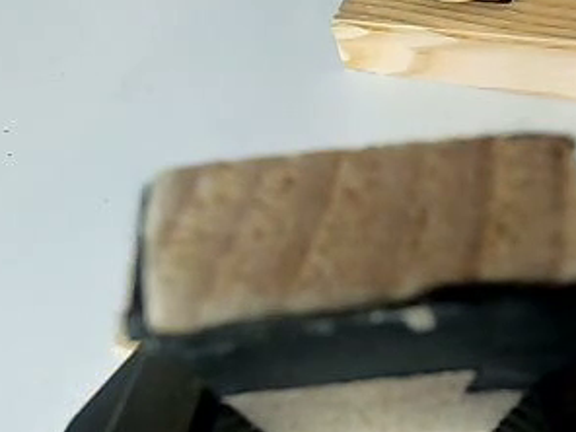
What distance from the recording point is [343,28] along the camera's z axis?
22.6 centimetres

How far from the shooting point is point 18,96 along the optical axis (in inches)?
12.36

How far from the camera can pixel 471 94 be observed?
0.210m

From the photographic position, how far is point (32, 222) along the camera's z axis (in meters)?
0.265

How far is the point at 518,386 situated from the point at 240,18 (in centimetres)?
24.8

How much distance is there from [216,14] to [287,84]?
68 millimetres

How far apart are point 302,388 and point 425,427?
2.7 cm

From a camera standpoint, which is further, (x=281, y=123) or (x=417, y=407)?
(x=281, y=123)

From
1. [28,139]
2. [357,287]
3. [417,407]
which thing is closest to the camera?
[357,287]

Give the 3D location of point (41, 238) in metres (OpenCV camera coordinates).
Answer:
(-0.099, 0.009, 0.258)

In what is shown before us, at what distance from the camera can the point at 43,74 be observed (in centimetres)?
31.5

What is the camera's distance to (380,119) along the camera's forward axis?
22.1cm

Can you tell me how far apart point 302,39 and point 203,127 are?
0.190ft

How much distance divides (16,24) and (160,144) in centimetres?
15.1

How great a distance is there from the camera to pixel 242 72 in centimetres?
26.2

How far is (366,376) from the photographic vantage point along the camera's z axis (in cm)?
6.1

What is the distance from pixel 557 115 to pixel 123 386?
0.172 m

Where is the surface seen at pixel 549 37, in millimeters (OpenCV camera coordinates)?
(87, -60, 187)

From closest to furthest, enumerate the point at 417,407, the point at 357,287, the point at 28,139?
the point at 357,287, the point at 417,407, the point at 28,139

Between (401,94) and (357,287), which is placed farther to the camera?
(401,94)

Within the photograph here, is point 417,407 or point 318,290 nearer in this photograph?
point 318,290

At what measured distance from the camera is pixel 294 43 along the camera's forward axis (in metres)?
0.259

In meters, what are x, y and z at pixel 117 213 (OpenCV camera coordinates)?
(-0.068, -0.001, 0.249)
